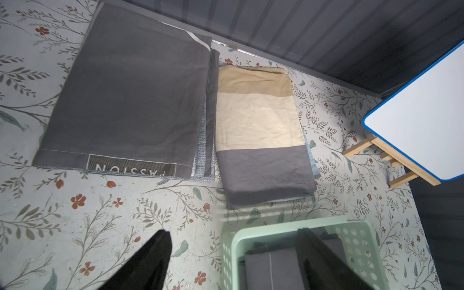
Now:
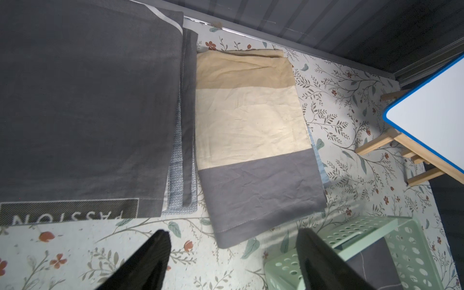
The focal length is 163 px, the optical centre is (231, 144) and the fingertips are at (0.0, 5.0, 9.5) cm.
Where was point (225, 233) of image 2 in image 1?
[235, 198]
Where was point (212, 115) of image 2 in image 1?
[228, 112]
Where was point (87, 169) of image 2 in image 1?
[142, 139]
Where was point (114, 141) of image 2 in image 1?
[160, 122]
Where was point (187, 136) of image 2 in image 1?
[209, 125]
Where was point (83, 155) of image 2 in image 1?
[140, 129]
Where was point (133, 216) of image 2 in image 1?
[172, 175]
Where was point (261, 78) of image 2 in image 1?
[266, 88]
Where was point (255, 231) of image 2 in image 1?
[258, 200]
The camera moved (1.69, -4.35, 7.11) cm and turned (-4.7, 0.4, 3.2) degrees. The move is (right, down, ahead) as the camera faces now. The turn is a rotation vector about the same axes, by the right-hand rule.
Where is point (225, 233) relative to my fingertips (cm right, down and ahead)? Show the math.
In image 1: (235, 198)
Lens distortion: small
With the camera's turn undone = (235, 198) rotated by (4.7, -0.4, -3.2) degrees = (236, 183)
Parallax in y = 183 - 233 = -50 px
Pixels from centre = 183 - 144 = 39 px
Depth = (focal length × move down - pixels from centre × move ahead) / parallax = (163 × (-4.35) - 39 × 7.11) / (-50) = (-709.05 - 277.29) / (-50) = -986.34 / (-50) = 19.7 cm
Right of the camera ≈ -0.8 cm
Down from the camera ≈ 10.1 cm
From the fingertips = (right, down, depth) - fingertips = (-0.8, 10.1, 19.7) - (0.0, 5.0, 9.5) = (-0.8, 5.1, 10.2) cm
Is that point where the fingertips would close? no
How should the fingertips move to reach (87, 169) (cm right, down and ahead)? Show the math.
In image 1: (142, 139)
Lens distortion: small
With the camera's turn undone = (142, 139) rotated by (4.7, -0.4, -3.2) degrees = (140, 131)
Parallax in x = 140 - 87 = 53 px
Pixels from centre = 140 - 231 = -91 px
Depth = (focal length × move right - pixels from centre × move ahead) / parallax = (163 × 1.69 - (-91) × 7.11) / 53 = (275.47 - (-647.01)) / 53 = 922.48 / 53 = 17.4 cm
Right of the camera ≈ -15.5 cm
Down from the camera ≈ 2.5 cm
From the fingertips = (right, down, depth) - fingertips = (-15.5, 2.5, 17.4) - (0.0, 5.0, 9.5) = (-15.5, -2.5, 7.9) cm
Is that point where the fingertips would close? no
